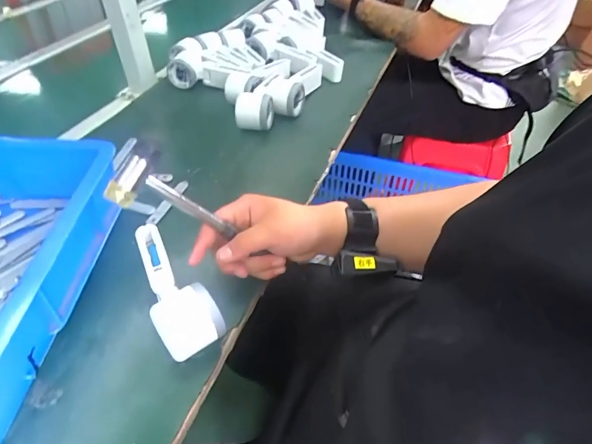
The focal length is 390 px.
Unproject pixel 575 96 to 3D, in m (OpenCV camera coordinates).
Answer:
(1.515, -0.682, 2.184)

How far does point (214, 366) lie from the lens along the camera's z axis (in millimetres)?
373

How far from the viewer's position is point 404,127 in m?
1.12

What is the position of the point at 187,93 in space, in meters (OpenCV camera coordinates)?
(-0.217, -0.255, 0.765)

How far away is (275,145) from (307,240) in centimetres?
34.2

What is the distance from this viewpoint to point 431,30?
892 mm

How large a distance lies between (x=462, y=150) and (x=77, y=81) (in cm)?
122.5

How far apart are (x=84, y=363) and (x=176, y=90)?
1.815 ft

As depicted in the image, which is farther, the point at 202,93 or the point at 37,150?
the point at 202,93

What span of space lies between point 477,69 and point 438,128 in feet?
0.59

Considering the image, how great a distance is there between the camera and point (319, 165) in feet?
2.94

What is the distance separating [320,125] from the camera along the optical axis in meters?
0.85

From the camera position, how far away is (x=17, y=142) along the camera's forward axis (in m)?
0.46

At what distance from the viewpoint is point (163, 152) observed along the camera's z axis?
627 mm

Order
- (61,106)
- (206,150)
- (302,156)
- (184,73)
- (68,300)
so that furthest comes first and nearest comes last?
(61,106)
(302,156)
(184,73)
(206,150)
(68,300)

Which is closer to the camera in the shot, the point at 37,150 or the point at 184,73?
the point at 37,150

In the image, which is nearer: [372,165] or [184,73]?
[184,73]

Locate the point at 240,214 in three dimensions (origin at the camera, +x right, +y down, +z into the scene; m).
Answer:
(-0.059, -0.008, 0.409)

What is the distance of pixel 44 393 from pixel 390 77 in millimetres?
941

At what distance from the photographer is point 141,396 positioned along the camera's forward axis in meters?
0.35

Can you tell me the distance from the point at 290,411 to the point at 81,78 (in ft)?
4.05

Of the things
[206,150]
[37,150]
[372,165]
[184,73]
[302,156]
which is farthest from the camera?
[372,165]

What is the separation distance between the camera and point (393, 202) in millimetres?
458
